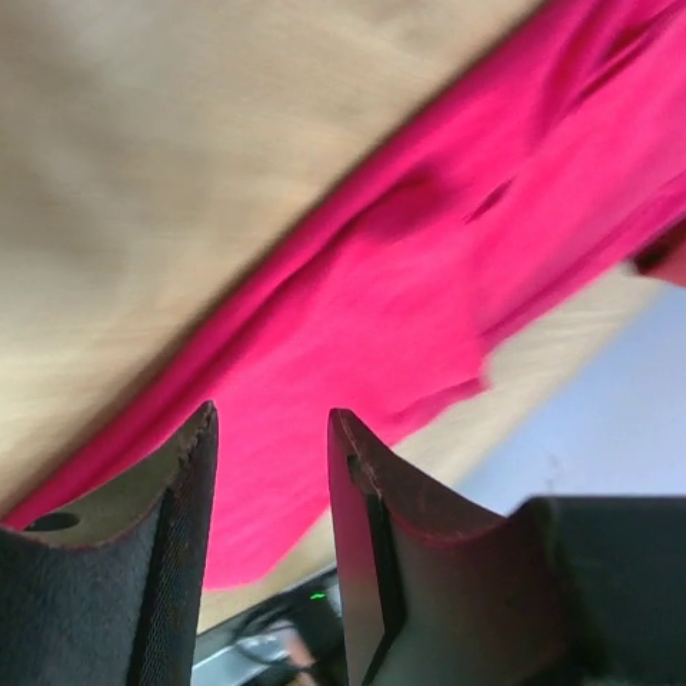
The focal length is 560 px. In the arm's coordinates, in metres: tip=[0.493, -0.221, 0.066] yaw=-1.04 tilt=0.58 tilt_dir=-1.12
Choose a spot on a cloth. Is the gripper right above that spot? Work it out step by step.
Cloth: at (596, 127)
Going straight down, the gripper lands at: (195, 306)
Gap right in the picture ~ 0.168 m
Gap up in the picture ~ 0.012 m
Picture right, in the arm's axes = (cos(yaw), sin(yaw)) = (cos(-1.04), sin(-1.04)) = (0.506, -0.862)
Picture up, in the arm's axes = (-sin(yaw), cos(yaw)) = (0.862, 0.506)
Move = gap right * picture right + gap up * picture up = 0.168 * (0.506, -0.862) + 0.012 * (0.862, 0.506) = (0.095, -0.139) m
Goal = tip + move = (0.493, -0.221) + (0.095, -0.139) = (0.588, -0.360) m
Distance to move = sqrt(0.095**2 + (-0.139)**2) = 0.168 m
Lined up (within 0.02 m)? 0.168 >= 0.02, so no
